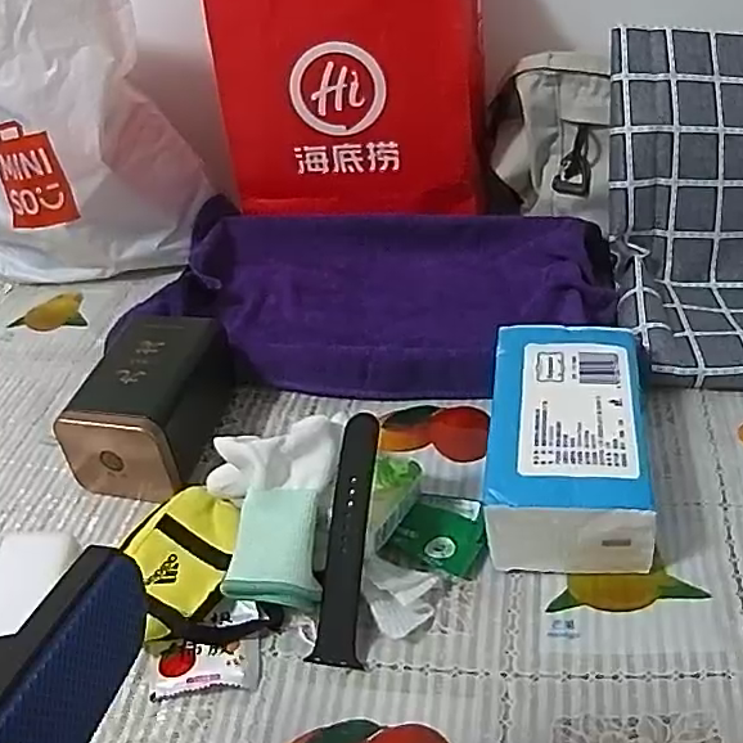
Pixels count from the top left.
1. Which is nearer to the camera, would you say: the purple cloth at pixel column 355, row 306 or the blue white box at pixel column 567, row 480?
For the purple cloth at pixel column 355, row 306 versus the blue white box at pixel column 567, row 480, closer to the camera is the blue white box.
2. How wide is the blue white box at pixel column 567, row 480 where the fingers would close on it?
The blue white box at pixel column 567, row 480 is approximately 8.5 centimeters in width.
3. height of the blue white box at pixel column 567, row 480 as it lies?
As it sits, the blue white box at pixel column 567, row 480 is 5.9 centimeters tall.
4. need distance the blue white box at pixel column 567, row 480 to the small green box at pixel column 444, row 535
A straight line from the blue white box at pixel column 567, row 480 to the small green box at pixel column 444, row 535 would be 8.6 centimeters long.
